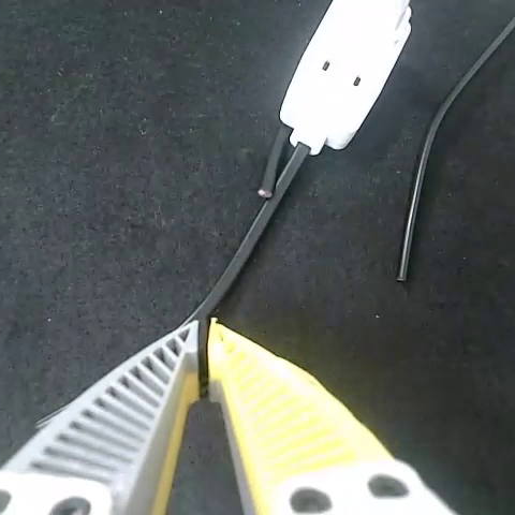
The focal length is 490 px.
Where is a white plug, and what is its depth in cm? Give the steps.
Pixel: (351, 56)
Edge pixels: (306, 50), (382, 88)
Size in pixels = √((382 - 306)² + (88 - 50)²) = 85 px
Real size ≈ 2.9 cm
Depth = focal length × real size / size in pixels = 490 × 2.9 / 85 = 16.7 cm
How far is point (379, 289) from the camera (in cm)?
16.1
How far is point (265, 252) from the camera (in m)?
0.167
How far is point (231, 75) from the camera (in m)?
0.190
